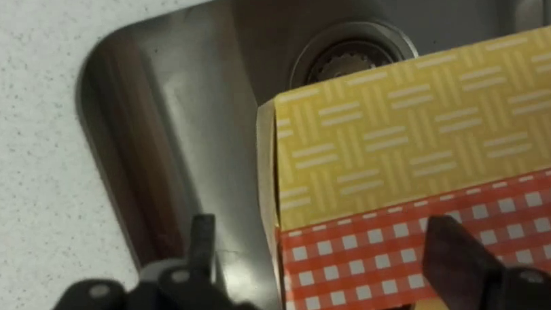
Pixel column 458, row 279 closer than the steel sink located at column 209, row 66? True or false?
true
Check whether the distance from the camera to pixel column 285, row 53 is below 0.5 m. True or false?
true
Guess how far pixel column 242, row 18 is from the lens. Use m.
roughly 0.274 m
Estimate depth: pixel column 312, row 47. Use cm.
roughly 28.4 cm
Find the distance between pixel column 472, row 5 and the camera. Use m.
roughly 0.279 m
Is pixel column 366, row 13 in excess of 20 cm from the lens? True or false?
true
